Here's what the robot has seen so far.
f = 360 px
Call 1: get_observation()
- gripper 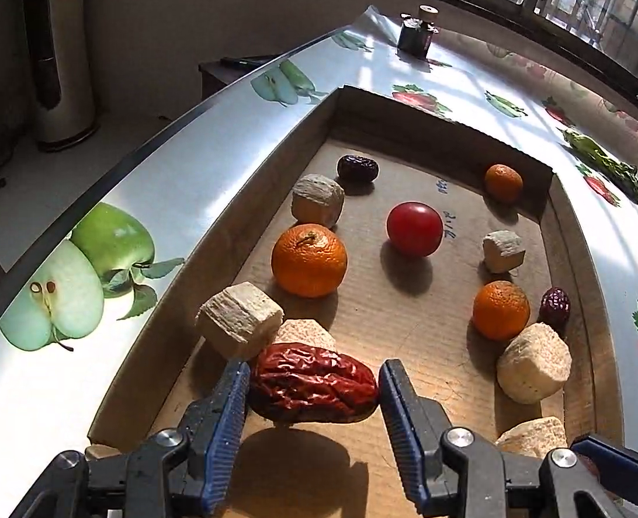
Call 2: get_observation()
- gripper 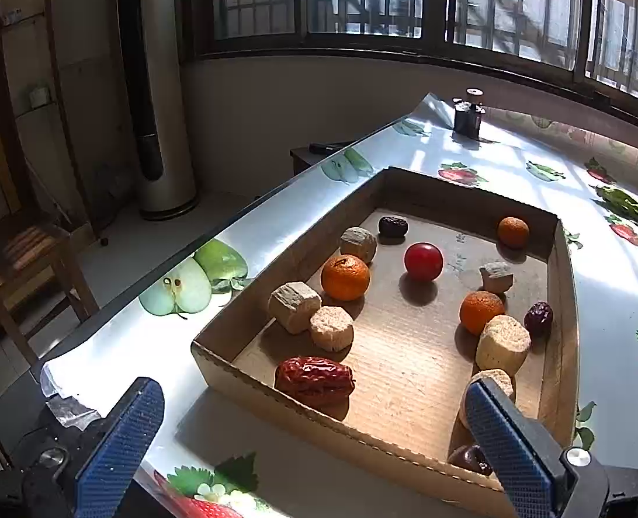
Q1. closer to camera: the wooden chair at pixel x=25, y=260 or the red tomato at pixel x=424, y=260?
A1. The red tomato

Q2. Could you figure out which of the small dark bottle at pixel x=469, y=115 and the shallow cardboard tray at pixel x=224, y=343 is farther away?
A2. The small dark bottle

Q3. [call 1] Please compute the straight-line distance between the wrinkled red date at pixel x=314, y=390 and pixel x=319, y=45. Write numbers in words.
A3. Forty-three centimetres

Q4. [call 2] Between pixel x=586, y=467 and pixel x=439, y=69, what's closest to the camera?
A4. Pixel x=586, y=467

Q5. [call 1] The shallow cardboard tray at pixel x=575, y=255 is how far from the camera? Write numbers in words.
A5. Twenty centimetres

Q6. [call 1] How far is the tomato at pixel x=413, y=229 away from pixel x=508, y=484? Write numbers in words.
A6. Fourteen centimetres

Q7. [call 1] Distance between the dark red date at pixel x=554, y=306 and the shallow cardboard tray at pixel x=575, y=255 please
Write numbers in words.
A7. Five centimetres

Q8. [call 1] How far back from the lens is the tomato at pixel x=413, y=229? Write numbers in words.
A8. Nineteen centimetres

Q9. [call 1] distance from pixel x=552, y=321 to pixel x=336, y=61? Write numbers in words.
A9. Thirty-nine centimetres

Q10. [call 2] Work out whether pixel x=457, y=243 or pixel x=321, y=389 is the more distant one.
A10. Pixel x=457, y=243

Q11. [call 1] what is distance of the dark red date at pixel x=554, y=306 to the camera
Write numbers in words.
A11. Eighteen centimetres

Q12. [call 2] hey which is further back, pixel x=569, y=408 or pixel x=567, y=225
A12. Pixel x=567, y=225

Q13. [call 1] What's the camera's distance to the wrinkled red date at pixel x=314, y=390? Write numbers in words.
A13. Ten centimetres

